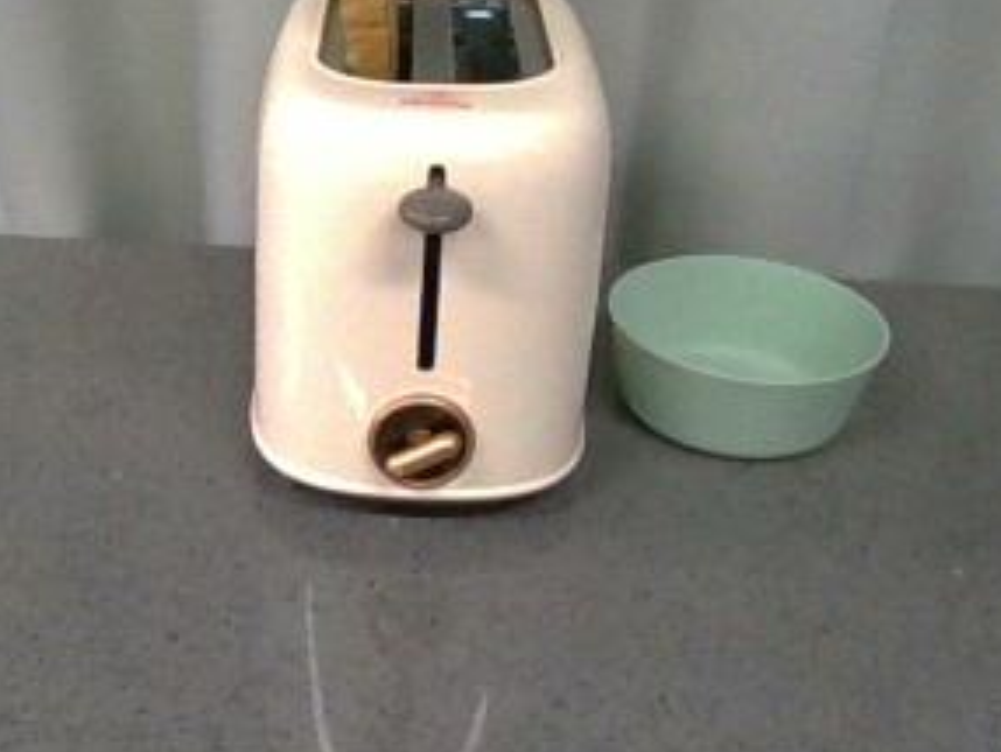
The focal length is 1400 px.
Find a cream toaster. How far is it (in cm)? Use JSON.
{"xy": [432, 197], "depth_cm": 45.9}
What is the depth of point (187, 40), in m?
0.723
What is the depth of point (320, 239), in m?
0.489
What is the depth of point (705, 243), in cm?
74.1
